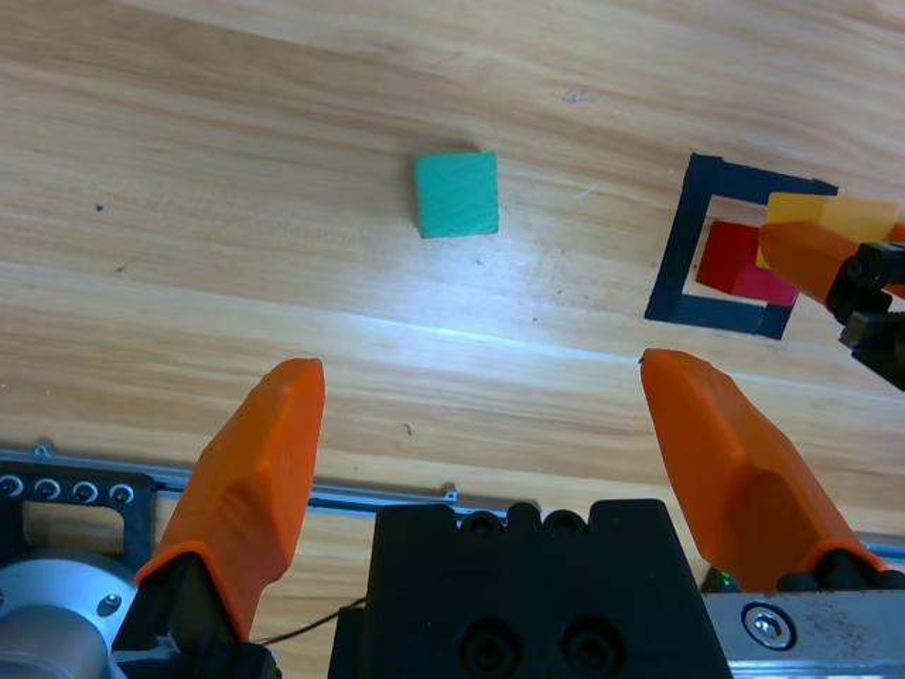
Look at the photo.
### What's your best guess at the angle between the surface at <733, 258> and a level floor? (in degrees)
89

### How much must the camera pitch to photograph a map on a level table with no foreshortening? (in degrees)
19

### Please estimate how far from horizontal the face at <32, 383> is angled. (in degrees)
0

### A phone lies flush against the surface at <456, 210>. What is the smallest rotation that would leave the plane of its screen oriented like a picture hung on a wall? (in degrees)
90

